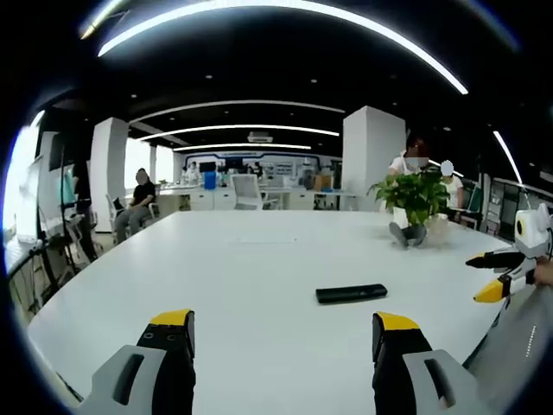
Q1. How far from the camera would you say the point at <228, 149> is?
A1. The camera is separated from the point at <228, 149> by 477 cm.

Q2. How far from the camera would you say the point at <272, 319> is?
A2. The camera is separated from the point at <272, 319> by 27 cm.

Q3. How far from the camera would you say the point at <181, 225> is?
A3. The camera is separated from the point at <181, 225> by 77 cm.

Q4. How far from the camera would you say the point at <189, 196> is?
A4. The camera is separated from the point at <189, 196> by 247 cm.

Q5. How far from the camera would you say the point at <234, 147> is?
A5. The camera is separated from the point at <234, 147> by 477 cm.

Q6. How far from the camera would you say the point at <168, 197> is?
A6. The camera is separated from the point at <168, 197> by 242 cm.

